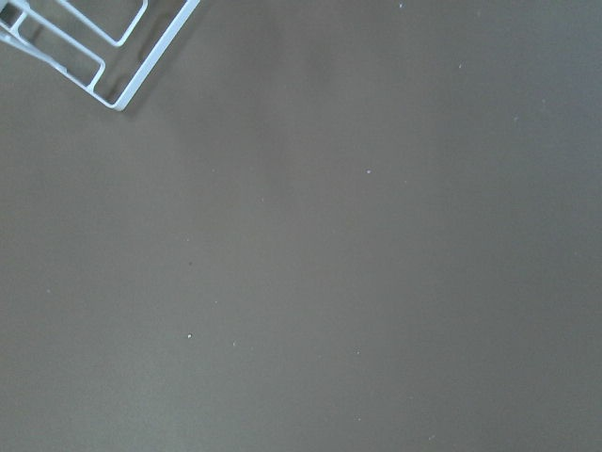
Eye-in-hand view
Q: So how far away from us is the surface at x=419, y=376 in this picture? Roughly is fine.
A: Somewhere near 359 millimeters.
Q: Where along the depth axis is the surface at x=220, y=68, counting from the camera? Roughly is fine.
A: Roughly 350 millimeters from the viewpoint.
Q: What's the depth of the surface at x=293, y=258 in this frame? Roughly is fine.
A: Depth: 357 millimeters.
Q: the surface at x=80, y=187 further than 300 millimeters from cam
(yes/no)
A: yes
